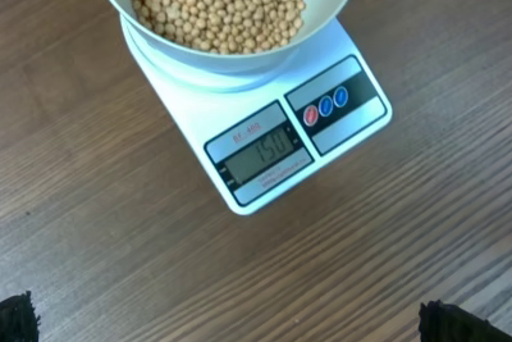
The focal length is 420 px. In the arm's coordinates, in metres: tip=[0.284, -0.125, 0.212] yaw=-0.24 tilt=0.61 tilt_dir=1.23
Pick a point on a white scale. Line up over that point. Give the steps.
White scale: pixel (284, 117)
Where the gripper would land: (218, 262)
Gap right in the picture ≈ 0.048 m
Gap up in the picture ≈ 0.110 m
Picture right, in the arm's axes = (cos(yaw), sin(yaw)) = (cos(-0.24), sin(-0.24)) = (0.971, -0.238)
Picture up, in the arm's axes = (-sin(yaw), cos(yaw)) = (0.238, 0.971)
Move = gap right × picture right + gap up × picture up = 0.048 × (0.971, -0.238) + 0.110 × (0.238, 0.971) = (0.073, 0.095) m
New position = tip + move = (0.284, -0.125) + (0.073, 0.095) = (0.357, -0.030) m
Length of the move = √(0.073² + 0.095²) = 0.120 m
Lined up already (within 0.02 m)? 0.120 ≥ 0.02, so no
